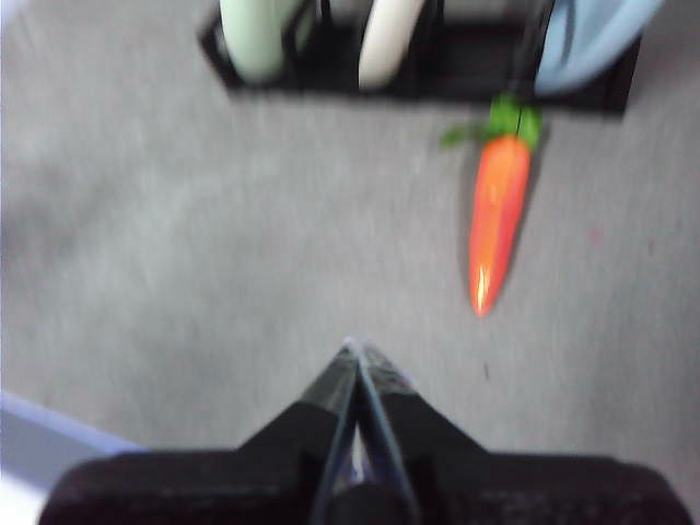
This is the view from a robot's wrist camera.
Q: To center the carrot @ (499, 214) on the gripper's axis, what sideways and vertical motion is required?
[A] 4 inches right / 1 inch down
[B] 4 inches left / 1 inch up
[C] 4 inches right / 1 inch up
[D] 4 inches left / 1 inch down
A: [A]
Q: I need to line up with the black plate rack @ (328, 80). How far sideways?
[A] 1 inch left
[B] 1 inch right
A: [A]
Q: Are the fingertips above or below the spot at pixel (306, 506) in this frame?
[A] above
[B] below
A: [A]
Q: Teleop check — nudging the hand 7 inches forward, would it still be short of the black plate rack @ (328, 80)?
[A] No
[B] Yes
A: [B]
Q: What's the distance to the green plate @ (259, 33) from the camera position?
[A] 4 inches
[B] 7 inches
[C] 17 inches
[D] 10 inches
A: [C]
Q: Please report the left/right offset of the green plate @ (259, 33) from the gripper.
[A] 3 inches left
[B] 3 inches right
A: [A]
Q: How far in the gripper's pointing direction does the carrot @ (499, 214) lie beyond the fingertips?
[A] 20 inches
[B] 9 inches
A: [B]
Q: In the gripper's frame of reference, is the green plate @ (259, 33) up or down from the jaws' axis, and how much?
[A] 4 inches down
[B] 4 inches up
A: [B]
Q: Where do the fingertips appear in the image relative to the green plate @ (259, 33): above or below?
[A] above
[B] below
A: [B]
